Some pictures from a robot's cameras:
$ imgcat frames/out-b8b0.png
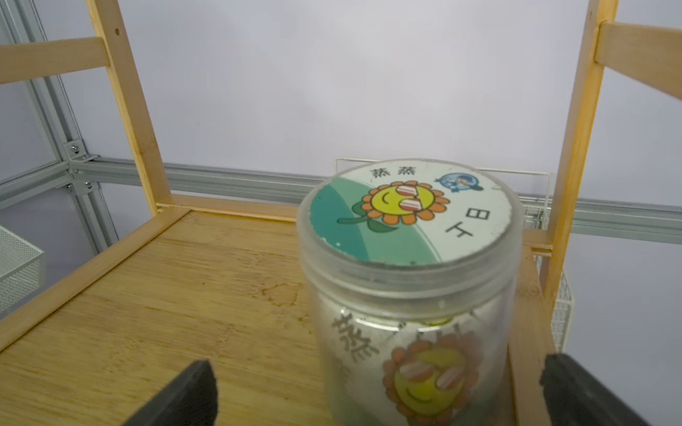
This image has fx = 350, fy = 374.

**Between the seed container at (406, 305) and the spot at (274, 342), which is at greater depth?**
The spot at (274, 342)

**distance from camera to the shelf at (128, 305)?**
Around 0.229 metres

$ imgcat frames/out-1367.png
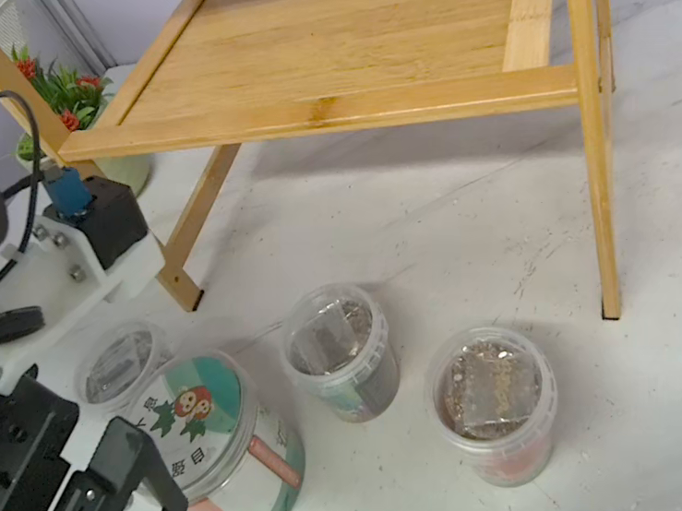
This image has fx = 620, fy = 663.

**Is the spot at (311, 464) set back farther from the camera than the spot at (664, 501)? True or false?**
True

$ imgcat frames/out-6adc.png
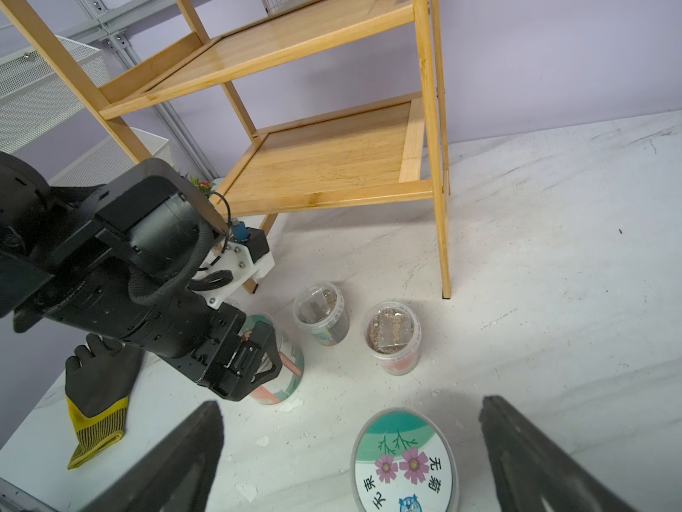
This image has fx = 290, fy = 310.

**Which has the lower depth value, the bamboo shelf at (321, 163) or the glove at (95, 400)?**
The bamboo shelf

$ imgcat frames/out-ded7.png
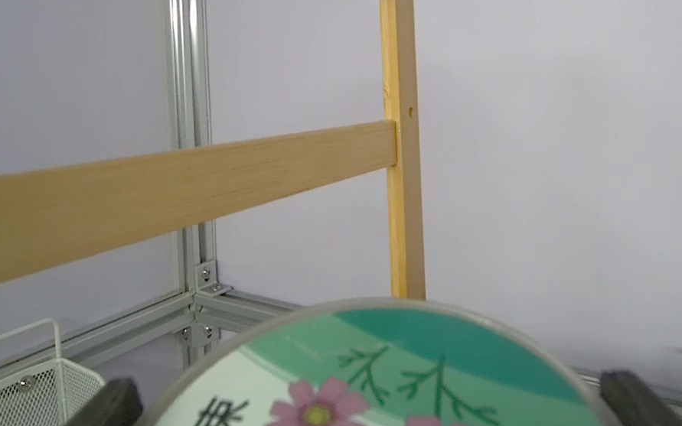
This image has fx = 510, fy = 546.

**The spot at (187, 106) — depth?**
Around 0.595 metres

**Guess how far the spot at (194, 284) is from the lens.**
Around 0.627 metres

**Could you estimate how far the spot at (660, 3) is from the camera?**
Around 0.325 metres

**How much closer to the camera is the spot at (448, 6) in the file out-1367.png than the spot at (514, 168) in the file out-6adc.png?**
0.153 metres

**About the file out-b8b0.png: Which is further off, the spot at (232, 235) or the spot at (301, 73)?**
The spot at (301, 73)

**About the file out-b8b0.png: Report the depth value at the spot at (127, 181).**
Around 0.626 metres

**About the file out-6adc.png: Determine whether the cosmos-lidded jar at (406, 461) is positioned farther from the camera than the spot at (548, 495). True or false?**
True

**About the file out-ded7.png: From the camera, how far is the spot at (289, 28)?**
Around 0.517 metres

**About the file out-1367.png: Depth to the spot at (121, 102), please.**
Around 0.434 metres

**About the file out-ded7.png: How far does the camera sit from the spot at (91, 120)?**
Around 0.527 metres

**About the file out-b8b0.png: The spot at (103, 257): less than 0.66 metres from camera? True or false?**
True

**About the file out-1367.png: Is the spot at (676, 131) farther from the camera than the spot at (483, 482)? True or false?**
True

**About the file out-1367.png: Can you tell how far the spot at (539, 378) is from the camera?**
Around 0.329 metres

